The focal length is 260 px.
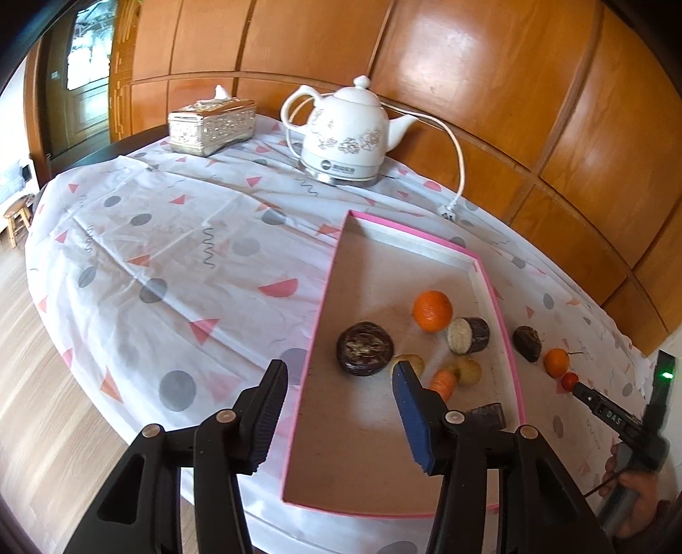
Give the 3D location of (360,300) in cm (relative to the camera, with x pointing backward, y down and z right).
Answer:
(-24.8, 0.3, 2.0)

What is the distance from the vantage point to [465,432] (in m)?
0.066

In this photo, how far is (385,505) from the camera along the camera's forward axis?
133 millimetres

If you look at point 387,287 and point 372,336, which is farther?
point 387,287

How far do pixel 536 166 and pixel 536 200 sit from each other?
72 mm

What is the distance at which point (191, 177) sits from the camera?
34.5cm

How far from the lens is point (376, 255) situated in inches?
11.86

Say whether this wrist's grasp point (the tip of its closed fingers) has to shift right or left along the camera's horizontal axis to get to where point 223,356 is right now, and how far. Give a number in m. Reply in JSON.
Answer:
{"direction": "left", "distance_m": 0.086}

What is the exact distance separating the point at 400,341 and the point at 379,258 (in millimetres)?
112

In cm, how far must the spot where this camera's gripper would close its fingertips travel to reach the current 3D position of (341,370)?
6.8

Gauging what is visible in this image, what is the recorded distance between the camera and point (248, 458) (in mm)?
61

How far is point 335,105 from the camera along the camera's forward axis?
337mm

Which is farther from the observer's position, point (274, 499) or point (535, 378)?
point (535, 378)

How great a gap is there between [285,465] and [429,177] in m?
0.551

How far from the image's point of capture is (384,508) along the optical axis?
0.431 feet

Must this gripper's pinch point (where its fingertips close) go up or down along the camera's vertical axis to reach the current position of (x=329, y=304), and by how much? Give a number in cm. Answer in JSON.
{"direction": "up", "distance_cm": 2.9}

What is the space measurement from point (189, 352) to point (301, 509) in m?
0.140

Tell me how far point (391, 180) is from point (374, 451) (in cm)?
48.1

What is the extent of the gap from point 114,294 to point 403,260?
0.320m

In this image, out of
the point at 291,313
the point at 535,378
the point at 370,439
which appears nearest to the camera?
the point at 370,439

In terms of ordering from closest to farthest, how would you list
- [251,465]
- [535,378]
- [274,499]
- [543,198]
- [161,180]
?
1. [251,465]
2. [274,499]
3. [535,378]
4. [161,180]
5. [543,198]

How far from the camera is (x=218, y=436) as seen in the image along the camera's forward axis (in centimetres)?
6.4

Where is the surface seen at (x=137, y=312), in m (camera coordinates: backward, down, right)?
(-0.179, 0.013, -0.176)

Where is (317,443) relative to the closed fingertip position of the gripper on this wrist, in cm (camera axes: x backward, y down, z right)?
(-2.4, 6.2, -1.4)

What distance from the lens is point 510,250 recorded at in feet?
1.398

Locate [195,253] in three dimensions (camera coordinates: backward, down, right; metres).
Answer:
(-0.243, -0.046, -0.150)

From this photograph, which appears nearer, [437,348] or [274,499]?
[274,499]
